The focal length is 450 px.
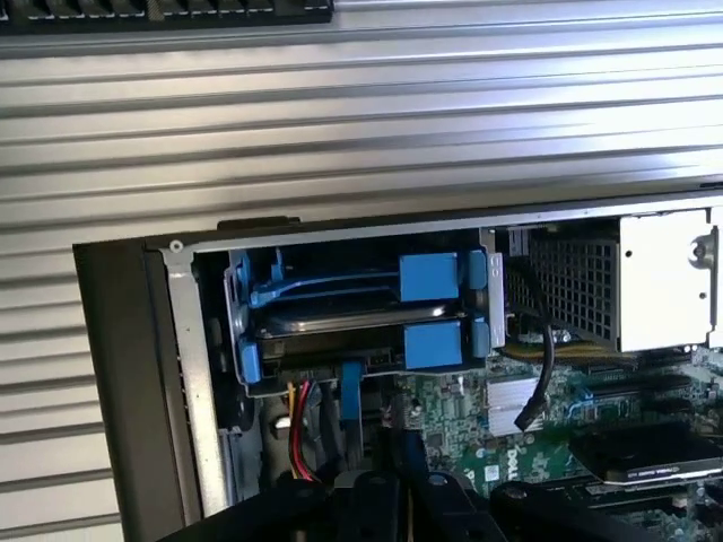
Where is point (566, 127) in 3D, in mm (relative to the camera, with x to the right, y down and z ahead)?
(170, -123, 364)

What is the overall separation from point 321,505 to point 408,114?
313 millimetres

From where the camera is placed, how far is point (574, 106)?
0.362 m

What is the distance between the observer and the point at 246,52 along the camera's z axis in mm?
330

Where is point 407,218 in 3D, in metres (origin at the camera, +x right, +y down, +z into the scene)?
(0.019, -0.024, 0.185)

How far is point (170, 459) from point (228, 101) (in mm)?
257

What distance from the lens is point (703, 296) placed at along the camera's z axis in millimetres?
205

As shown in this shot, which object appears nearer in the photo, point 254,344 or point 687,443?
point 254,344

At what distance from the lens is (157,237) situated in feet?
0.570

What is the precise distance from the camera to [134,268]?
0.572ft

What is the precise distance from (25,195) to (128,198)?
0.073 metres

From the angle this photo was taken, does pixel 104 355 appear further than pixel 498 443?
No

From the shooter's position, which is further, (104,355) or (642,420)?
(642,420)

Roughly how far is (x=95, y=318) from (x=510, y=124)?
0.323 meters

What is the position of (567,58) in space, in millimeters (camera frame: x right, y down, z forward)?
(168, -177, 356)

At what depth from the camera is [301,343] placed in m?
0.205

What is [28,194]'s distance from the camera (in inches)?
12.86

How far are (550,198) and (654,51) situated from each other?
147mm

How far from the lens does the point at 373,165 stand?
35.1cm

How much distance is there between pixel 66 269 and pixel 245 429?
0.704 ft

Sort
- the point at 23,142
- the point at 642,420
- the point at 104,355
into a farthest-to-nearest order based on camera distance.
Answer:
1. the point at 642,420
2. the point at 23,142
3. the point at 104,355

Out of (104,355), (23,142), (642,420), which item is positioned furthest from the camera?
(642,420)

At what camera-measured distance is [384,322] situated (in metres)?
0.207
